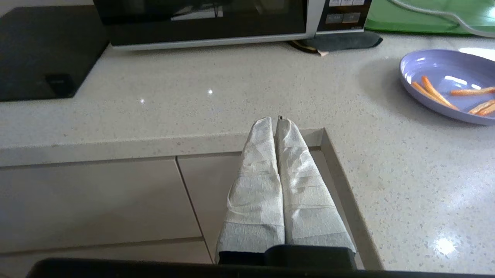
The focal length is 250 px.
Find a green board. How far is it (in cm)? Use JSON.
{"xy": [392, 18], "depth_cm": 54.6}
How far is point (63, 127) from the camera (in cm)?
35.1
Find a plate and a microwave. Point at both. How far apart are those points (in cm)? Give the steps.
Plate: at (458, 70), depth ~ 44.8 cm
Microwave: at (148, 24), depth ~ 42.0 cm
Difference in the image plane ~ 55.6 cm
Depth difference = 44.8 - 42.0 = 2.8 cm
Total distance = sqrt(difference in the image plane**2 + depth difference**2) = sqrt(55.6**2 + 2.8**2) = 55.7 cm
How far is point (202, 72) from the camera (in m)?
0.447
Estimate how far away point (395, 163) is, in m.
0.310
